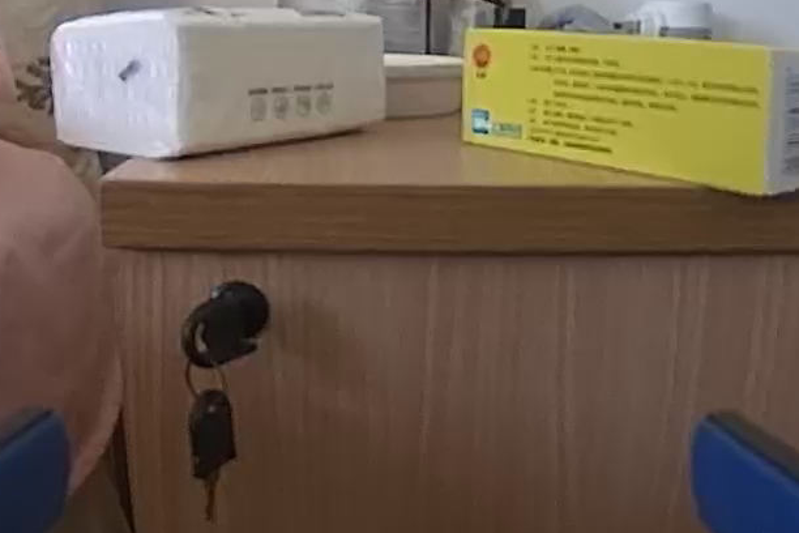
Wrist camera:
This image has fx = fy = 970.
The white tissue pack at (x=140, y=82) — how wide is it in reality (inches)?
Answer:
About 2.3 in.
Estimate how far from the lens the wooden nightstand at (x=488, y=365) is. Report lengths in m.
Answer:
0.368 m, roughly.
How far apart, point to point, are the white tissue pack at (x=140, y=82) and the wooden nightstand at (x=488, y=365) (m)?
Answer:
About 0.181 m, straight-line.
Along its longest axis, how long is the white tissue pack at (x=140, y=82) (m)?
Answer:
It comes to about 0.160 m.
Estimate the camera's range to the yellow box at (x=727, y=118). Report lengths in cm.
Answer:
Estimated at 33.4 cm.
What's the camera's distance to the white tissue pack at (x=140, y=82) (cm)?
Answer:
That's 38.7 cm.
